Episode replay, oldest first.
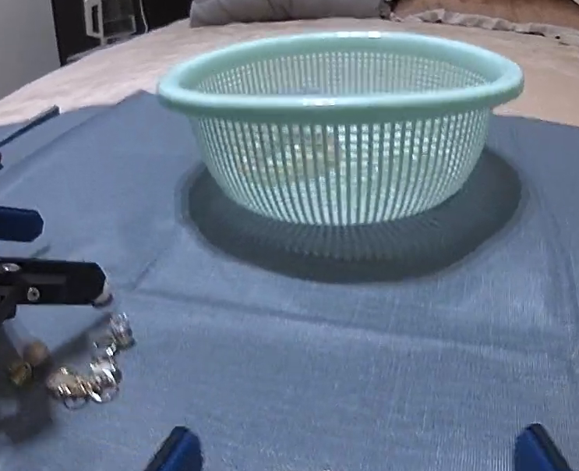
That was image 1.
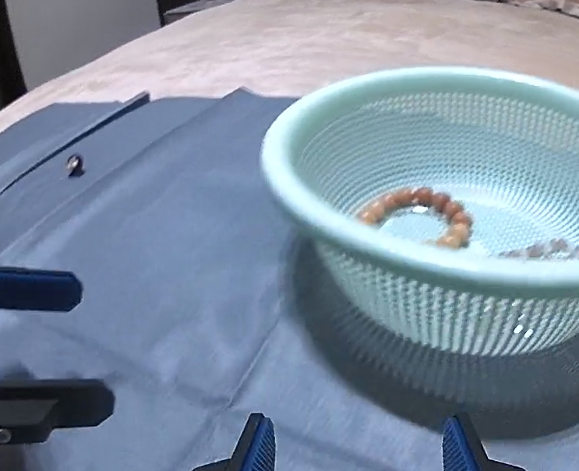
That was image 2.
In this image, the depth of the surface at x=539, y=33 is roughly 71.9 cm.
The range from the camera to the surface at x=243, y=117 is 42.2 cm.
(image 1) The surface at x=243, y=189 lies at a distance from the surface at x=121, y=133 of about 22.3 cm.
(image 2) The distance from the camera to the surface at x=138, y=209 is 32.6 cm.
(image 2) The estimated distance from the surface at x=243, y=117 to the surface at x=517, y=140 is 24.1 cm.
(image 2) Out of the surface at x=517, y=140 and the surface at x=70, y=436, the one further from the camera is the surface at x=517, y=140.
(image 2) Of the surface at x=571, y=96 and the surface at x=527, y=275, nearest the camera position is the surface at x=527, y=275.
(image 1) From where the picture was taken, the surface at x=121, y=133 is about 40.4 cm away.
